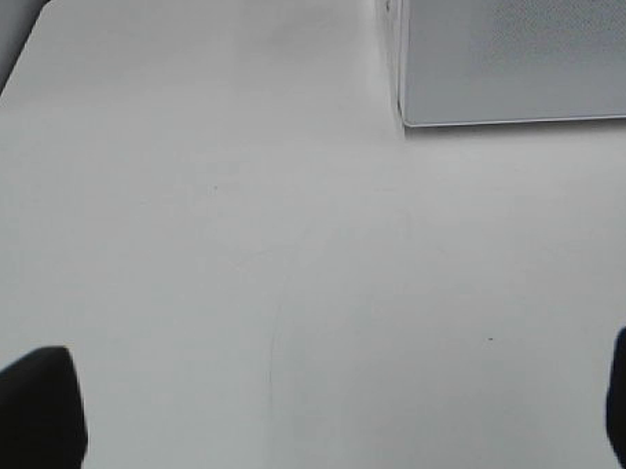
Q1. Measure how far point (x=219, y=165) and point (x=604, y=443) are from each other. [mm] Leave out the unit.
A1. 335

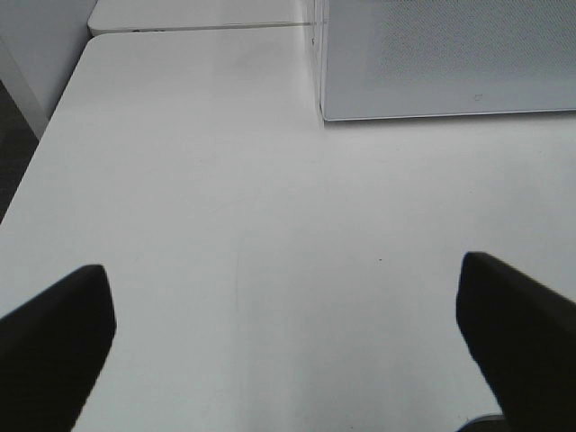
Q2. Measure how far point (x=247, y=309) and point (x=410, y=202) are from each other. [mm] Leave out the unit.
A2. 204

